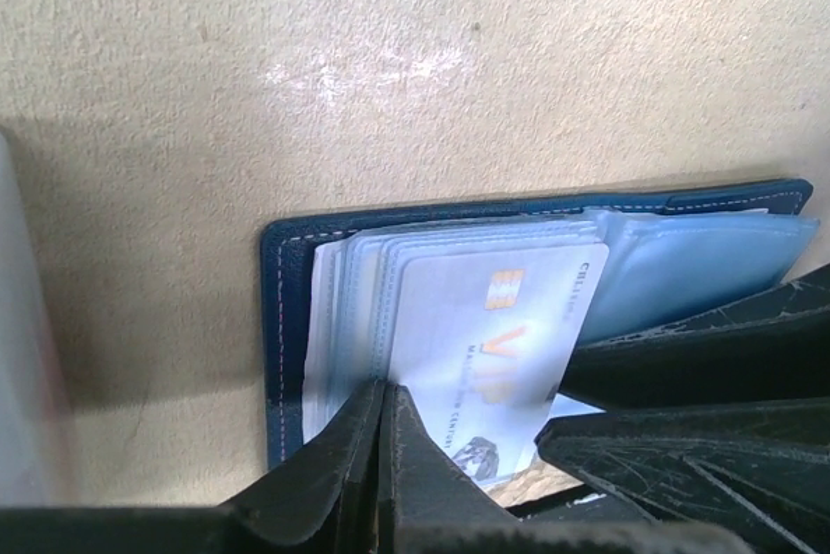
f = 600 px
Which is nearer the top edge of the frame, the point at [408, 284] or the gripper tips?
the point at [408, 284]
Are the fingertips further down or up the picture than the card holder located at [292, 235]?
down
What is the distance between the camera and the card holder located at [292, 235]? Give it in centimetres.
roughly 12.0 cm
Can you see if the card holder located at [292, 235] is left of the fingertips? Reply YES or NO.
YES
